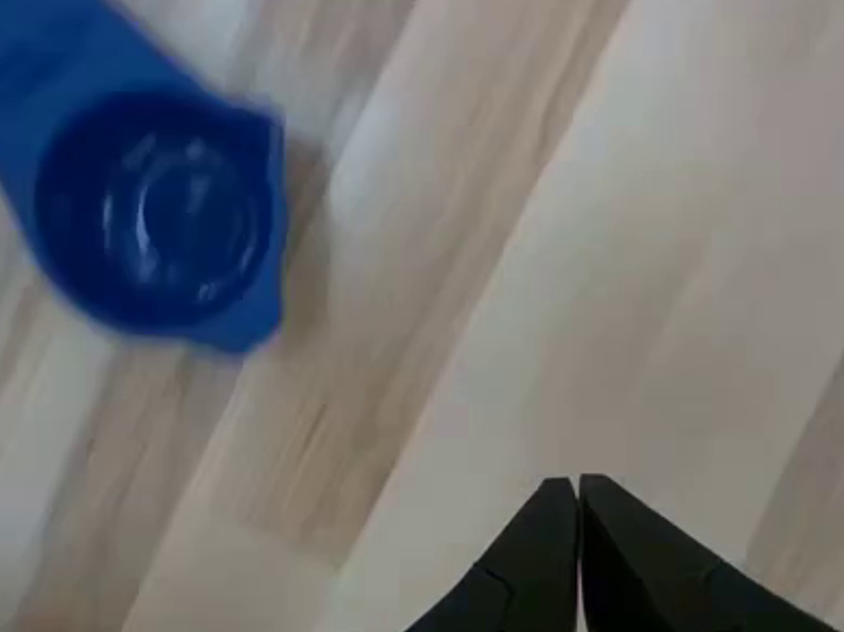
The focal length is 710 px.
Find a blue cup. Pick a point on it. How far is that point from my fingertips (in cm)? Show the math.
Where the fingertips would meet: pixel (575, 508), depth ≈ 11.0 cm
Blue cup: pixel (135, 161), depth ≈ 15.2 cm
Ahead = object depth - fingertip depth = 15.2 - 11.0 = 4.2 cm
Right of the fingertips ≈ -9.2 cm
Down from the fingertips ≈ -6.8 cm
Straight-line distance = sqrt(ahead^2 + right^2 + down^2) = sqrt(4.2^2 + (-9.2)^2 + (-6.8)^2) = 12.2 cm
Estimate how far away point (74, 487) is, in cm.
17.3
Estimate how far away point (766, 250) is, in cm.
17.4
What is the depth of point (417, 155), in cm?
16.6
